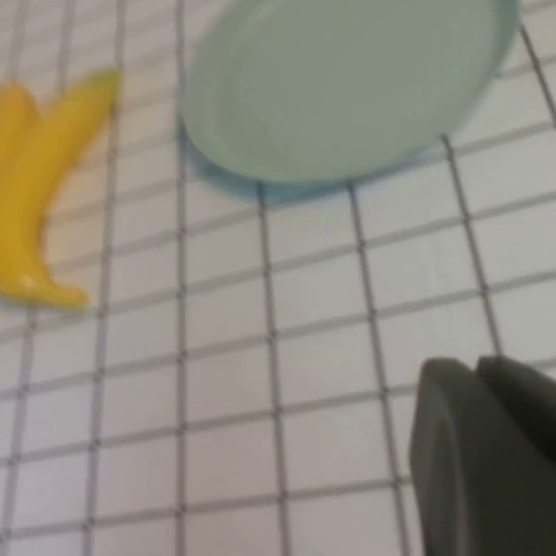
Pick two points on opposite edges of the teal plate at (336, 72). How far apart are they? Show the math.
Real span: about 17.8 cm
Edge pixels: (187, 76), (493, 76)
Span in the image = 493 - 187 = 306 px
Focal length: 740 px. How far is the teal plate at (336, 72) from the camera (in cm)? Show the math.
Distance = focal length * real span / span in the image = 740 * 17.8 / 306 = 43.0 cm
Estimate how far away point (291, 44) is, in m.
0.452
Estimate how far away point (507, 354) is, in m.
0.319
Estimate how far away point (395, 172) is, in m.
0.382
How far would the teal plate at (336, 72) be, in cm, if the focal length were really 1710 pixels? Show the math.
Distance = focal length * real span / span in the image = 1710 * 17.8 / 306 = 99.5 cm
